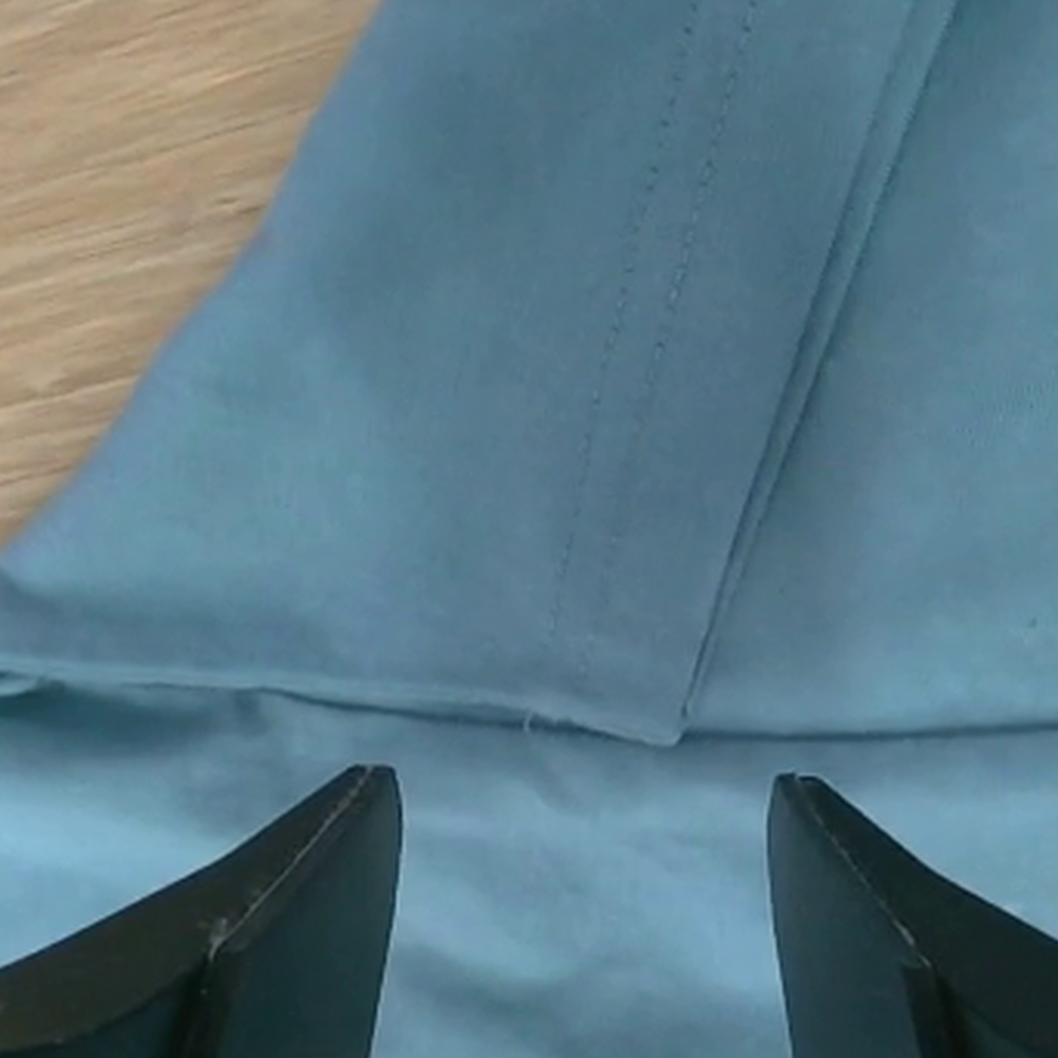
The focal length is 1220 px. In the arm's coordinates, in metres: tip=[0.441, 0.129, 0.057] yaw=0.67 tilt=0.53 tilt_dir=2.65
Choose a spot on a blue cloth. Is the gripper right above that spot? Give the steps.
Blue cloth: pixel (873, 354)
Spot straight below the gripper: (635, 684)
Gap right in the picture ≈ 0.030 m
Gap up in the picture ≈ 0.051 m
Picture right, in the arm's axes = (cos(yaw), sin(yaw)) = (cos(0.67), sin(0.67)) = (0.784, 0.621)
Picture up, in the arm's axes = (-sin(yaw), cos(yaw)) = (-0.621, 0.784)
Move = gap right · picture right + gap up · picture up = 0.030 · (0.784, 0.621) + 0.051 · (-0.621, 0.784) = (-0.008, 0.059) m
New position = tip + move = (0.441, 0.129) + (-0.008, 0.059) = (0.433, 0.188) m
Length of the move = √((-0.008)² + 0.059²) = 0.060 m
Lined up (within 0.02 m)? 0.060 ≥ 0.02, so no
